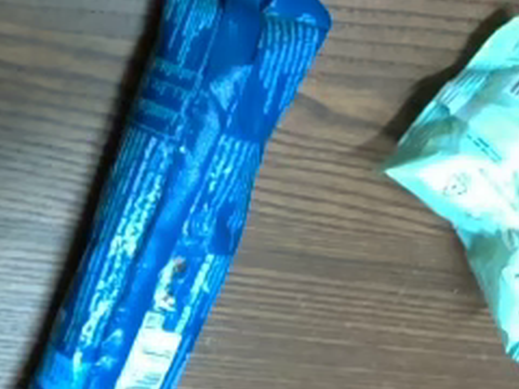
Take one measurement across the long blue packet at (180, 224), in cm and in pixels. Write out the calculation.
Real size ≈ 5.1 cm
Edge pixels: (103, 198), (236, 243)
Apparent size = sqrt((236 - 103)^2 + (243 - 198)^2) = 140 px
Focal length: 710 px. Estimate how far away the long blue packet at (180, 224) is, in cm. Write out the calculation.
Depth = focal length * real size / apparent size = 710 * 5.1 / 140 = 25.9 cm
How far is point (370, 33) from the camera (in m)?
0.272
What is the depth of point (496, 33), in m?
0.275
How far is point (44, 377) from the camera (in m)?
0.263
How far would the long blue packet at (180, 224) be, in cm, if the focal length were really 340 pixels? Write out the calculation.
Depth = focal length * real size / apparent size = 340 * 5.1 / 140 = 12.4 cm
